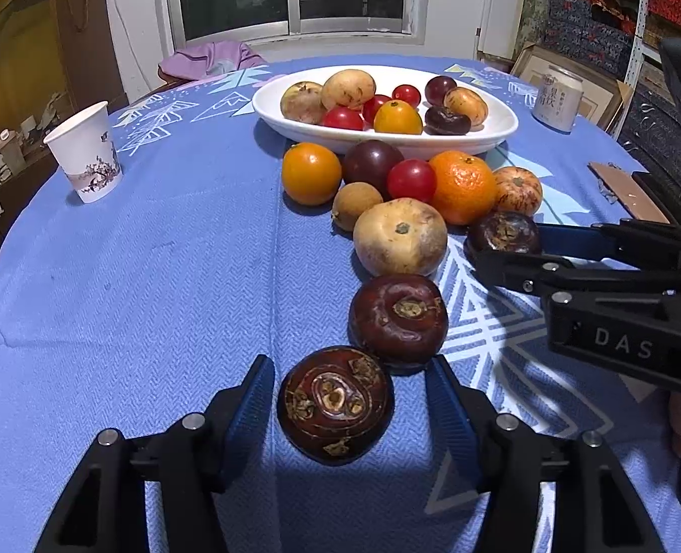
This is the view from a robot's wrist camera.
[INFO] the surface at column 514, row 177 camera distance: 17 cm.
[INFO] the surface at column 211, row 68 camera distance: 83 cm.
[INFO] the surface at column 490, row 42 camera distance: 108 cm.
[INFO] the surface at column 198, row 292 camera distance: 15 cm.
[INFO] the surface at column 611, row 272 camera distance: 8 cm.
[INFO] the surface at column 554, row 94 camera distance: 29 cm.
